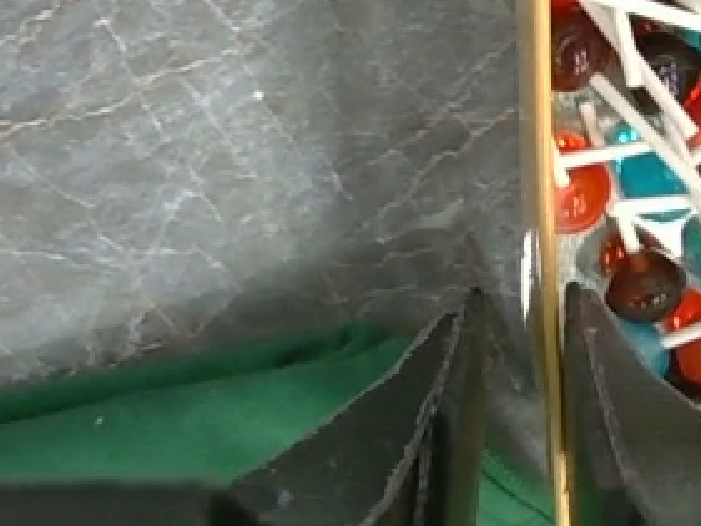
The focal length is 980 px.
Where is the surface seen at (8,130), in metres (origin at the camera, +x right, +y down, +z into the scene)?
(-0.059, -0.024, 0.183)

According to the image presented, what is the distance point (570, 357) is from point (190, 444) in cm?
8.6

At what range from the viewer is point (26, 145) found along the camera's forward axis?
0.184 metres

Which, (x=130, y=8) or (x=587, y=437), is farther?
(x=130, y=8)

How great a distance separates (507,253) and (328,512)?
0.115 metres

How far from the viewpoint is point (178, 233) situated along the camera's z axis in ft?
0.617

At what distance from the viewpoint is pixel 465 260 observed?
7.27 inches

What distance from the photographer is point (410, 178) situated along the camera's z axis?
7.05 inches

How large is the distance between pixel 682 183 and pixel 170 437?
0.099 metres

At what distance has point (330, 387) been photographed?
0.178 metres

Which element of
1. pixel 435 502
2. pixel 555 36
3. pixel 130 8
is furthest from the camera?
pixel 130 8

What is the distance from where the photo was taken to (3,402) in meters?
0.204

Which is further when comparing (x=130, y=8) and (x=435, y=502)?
(x=130, y=8)

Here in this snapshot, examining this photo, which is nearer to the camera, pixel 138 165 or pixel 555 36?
pixel 555 36

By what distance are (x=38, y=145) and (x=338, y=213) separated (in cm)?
5.3

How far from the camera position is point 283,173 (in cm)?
18.1

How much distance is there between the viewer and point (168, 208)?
0.611 feet

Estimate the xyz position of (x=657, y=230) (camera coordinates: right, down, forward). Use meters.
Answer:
(0.052, -0.005, 0.161)

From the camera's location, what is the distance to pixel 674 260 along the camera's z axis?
0.535ft

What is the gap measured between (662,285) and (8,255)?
11.9 cm

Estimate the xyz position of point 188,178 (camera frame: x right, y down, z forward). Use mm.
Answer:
(-28, -16, 183)

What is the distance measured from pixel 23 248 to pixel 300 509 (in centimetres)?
13.2

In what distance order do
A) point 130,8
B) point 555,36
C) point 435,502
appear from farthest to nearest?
1. point 130,8
2. point 555,36
3. point 435,502
